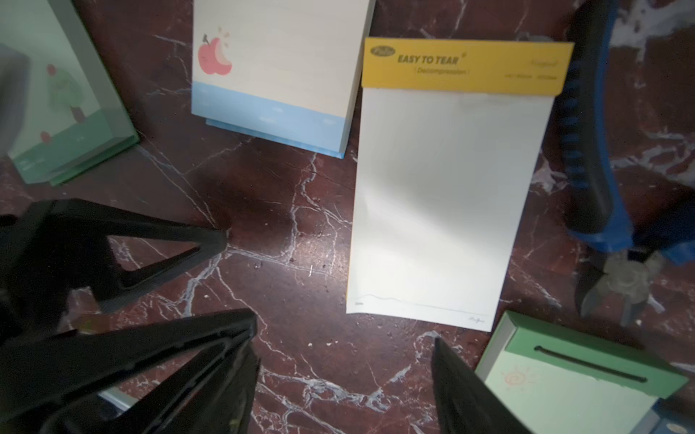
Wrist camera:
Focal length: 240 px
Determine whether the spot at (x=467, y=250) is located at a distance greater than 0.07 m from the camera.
Yes
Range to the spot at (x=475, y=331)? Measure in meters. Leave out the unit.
0.171
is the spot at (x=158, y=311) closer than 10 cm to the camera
No
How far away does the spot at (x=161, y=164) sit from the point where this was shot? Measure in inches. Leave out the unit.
7.0
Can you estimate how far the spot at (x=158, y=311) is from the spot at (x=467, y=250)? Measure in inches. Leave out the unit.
10.2
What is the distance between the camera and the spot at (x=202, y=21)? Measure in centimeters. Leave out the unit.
13.8
